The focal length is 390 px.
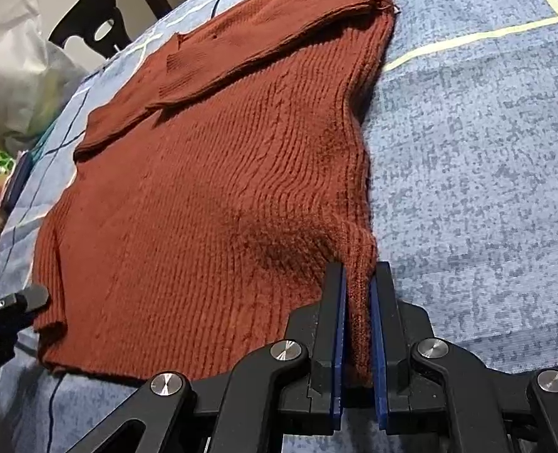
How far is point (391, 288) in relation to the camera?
0.336ft

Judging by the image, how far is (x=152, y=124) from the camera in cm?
30.4

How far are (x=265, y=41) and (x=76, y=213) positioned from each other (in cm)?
21.9

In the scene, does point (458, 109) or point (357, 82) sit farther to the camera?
point (357, 82)

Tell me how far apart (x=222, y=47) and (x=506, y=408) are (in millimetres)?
304

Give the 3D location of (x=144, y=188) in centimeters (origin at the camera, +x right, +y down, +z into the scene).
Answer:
(-9.1, -2.3, 25.0)

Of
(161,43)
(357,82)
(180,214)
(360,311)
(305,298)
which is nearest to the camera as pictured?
(360,311)

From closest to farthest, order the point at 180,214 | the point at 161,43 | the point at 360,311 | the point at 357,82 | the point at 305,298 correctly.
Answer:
the point at 360,311 → the point at 305,298 → the point at 357,82 → the point at 180,214 → the point at 161,43

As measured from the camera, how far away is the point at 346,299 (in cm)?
10.8

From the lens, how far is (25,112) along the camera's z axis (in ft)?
2.510

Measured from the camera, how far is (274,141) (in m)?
0.188

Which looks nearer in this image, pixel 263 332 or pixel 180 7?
pixel 263 332

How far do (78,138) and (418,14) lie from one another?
0.480 meters

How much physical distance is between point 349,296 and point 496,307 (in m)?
0.044

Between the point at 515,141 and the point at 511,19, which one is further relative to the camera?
the point at 511,19

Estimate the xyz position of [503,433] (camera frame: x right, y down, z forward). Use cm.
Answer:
(3.6, 3.8, 5.2)

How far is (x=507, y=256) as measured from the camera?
103mm

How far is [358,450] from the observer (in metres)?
0.103

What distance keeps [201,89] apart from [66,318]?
0.190 metres

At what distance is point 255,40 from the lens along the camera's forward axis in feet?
0.847

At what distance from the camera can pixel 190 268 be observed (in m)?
0.182

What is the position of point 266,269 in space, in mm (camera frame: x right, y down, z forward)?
(-5, 17, 153)

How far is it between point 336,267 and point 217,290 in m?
0.066
